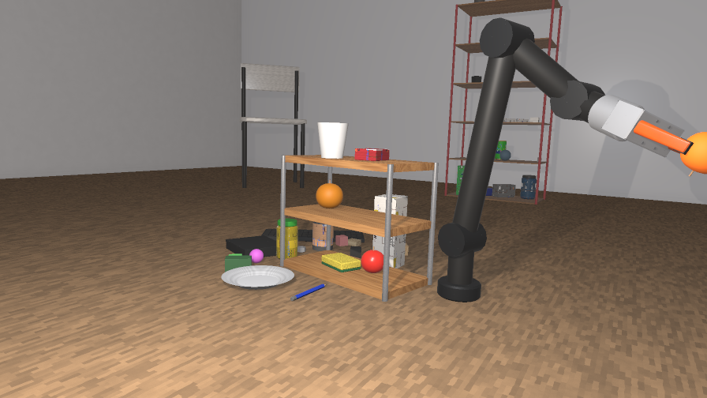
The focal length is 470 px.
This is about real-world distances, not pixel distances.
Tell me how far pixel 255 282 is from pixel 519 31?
809mm

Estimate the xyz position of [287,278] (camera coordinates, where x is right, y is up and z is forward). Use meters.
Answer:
(-0.161, -0.194, 1.142)

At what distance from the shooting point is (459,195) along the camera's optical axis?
3.438ft

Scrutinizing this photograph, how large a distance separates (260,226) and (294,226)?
20.51 inches

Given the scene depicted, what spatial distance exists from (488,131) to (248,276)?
673mm

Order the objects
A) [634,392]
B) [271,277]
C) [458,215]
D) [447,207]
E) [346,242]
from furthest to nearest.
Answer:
[447,207], [346,242], [271,277], [458,215], [634,392]

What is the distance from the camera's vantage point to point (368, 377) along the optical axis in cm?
71.4

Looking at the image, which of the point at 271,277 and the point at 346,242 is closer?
the point at 271,277

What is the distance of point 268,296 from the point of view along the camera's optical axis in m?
1.050

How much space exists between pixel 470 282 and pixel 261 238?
27.63 inches

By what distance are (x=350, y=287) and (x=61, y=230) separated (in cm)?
114.9

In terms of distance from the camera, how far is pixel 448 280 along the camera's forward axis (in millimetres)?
1086

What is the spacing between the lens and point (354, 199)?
105.79 inches

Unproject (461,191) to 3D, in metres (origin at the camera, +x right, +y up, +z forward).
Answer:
(0.242, 0.017, 1.040)

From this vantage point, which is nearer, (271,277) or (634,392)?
(634,392)

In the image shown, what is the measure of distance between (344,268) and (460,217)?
32.9 cm

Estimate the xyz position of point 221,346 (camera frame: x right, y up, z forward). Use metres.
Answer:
(-0.227, -0.253, 0.800)

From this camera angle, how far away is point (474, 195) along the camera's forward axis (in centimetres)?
102.3

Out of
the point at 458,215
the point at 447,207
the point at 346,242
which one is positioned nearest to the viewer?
the point at 458,215

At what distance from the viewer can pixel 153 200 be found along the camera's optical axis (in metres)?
2.385

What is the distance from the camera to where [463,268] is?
3.483 ft

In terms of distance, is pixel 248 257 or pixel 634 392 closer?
pixel 634 392

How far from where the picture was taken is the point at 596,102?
87.6 centimetres
